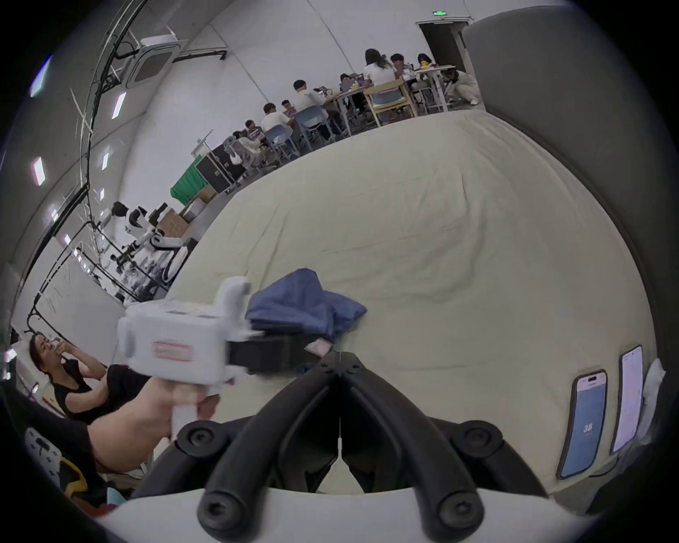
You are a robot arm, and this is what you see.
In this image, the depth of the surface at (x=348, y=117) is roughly 2.92 m.
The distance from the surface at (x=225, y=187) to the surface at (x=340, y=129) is 3.57 m.
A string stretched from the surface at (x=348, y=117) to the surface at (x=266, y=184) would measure 2.86 m.
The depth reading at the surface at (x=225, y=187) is 4.60 m.
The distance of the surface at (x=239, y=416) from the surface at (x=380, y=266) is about 0.42 m.
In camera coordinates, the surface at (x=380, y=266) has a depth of 0.38 m.
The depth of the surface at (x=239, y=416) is 0.30 m.
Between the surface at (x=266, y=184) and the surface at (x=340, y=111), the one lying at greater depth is the surface at (x=340, y=111).
